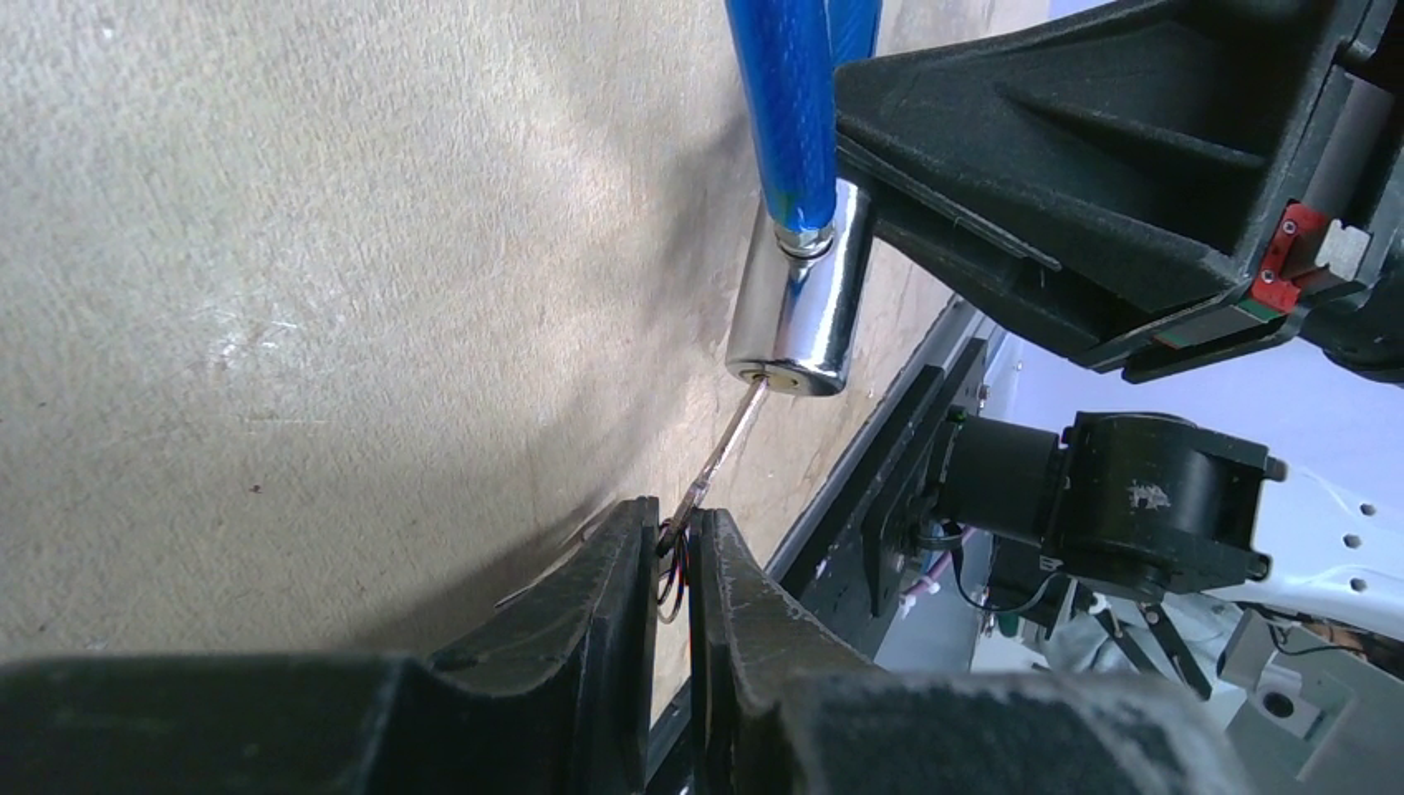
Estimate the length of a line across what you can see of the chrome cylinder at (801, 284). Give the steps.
True size ≈ 2.3 cm
Edges: (744, 274), (858, 295)
Size in the image = √((858 - 744)² + (295 - 274)²) = 116 px
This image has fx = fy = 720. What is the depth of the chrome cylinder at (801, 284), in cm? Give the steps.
Depth = focal length × true size / size in the image = 720 × 2.3 / 116 = 14.3 cm
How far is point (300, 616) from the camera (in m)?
0.101
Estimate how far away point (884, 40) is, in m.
0.242
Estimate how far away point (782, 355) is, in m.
0.135
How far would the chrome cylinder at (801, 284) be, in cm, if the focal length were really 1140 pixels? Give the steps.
Depth = focal length × true size / size in the image = 1140 × 2.3 / 116 = 22.6 cm
